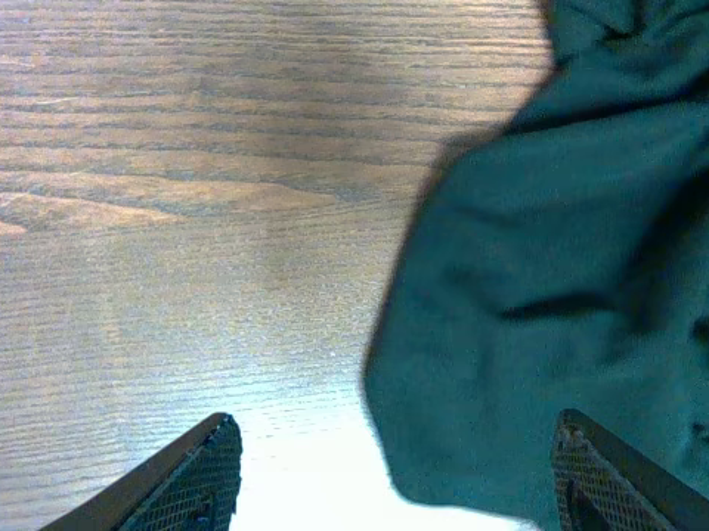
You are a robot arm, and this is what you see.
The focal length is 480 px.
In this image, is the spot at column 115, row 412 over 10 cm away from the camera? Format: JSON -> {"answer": true}
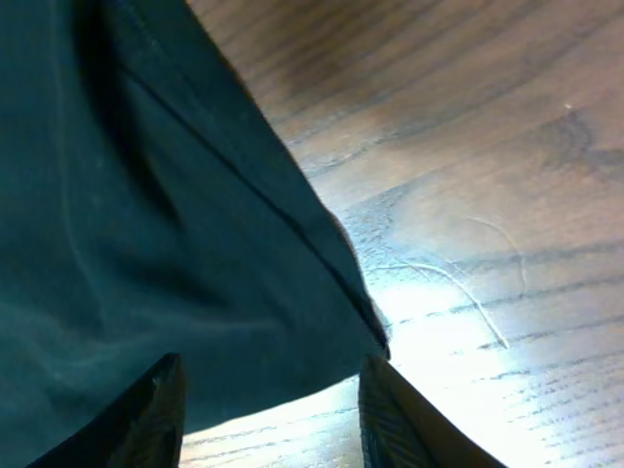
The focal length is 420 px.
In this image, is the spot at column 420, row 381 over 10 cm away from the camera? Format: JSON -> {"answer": true}
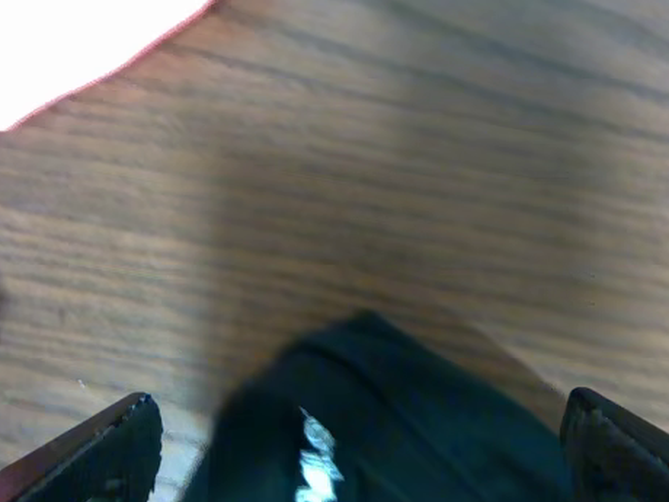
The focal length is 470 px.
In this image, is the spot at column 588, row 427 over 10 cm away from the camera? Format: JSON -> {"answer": false}
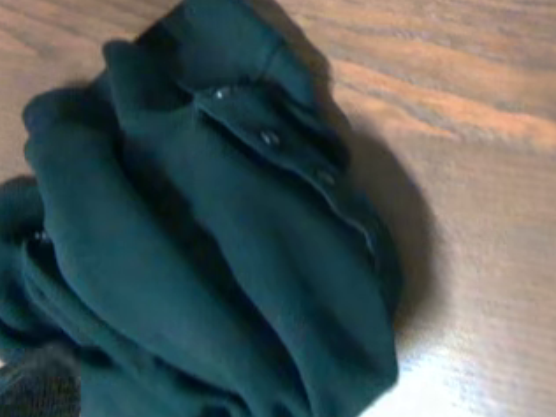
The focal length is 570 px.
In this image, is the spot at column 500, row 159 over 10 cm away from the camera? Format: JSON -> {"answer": true}
